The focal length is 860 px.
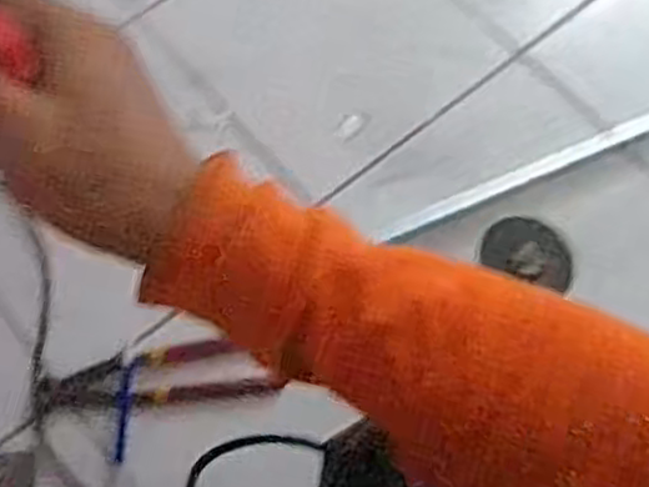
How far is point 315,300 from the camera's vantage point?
31.4 cm

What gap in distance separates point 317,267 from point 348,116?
1.989 feet

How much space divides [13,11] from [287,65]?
0.664 meters

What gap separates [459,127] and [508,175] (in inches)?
2.93

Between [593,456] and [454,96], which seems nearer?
[593,456]

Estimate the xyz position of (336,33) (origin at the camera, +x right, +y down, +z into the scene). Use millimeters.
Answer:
(13, -238, 965)

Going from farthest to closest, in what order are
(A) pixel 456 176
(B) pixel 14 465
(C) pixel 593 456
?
(A) pixel 456 176, (B) pixel 14 465, (C) pixel 593 456

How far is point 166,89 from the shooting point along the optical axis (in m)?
0.869

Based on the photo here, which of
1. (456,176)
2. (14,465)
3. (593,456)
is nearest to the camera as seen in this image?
(593,456)

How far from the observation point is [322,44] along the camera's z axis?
3.121 feet

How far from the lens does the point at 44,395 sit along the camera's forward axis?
74.4 cm

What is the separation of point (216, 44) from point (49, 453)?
46.0cm

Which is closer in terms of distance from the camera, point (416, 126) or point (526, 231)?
point (526, 231)

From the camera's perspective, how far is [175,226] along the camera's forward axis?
1.016 ft

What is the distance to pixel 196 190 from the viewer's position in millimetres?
307

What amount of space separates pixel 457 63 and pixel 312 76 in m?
0.159

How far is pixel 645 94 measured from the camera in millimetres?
929

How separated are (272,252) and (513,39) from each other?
73.0 centimetres

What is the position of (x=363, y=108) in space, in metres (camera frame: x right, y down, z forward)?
(0.041, -0.144, 0.910)

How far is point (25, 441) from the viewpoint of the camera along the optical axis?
731 mm

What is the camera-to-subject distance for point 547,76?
92.9cm

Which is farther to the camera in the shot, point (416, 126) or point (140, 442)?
point (416, 126)

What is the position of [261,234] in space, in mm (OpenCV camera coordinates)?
(-23, -3, 308)
